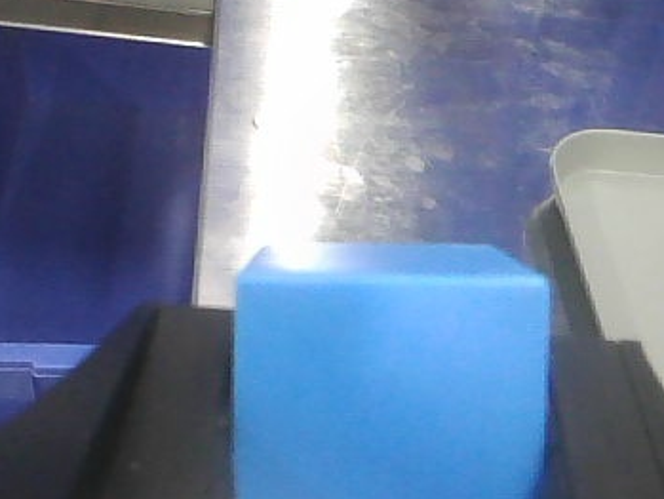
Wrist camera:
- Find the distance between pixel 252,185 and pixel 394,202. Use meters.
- 0.059 metres
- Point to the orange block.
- The camera can't see the orange block from here.
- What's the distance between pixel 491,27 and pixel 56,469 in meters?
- 0.445 metres
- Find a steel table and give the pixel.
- 410,77
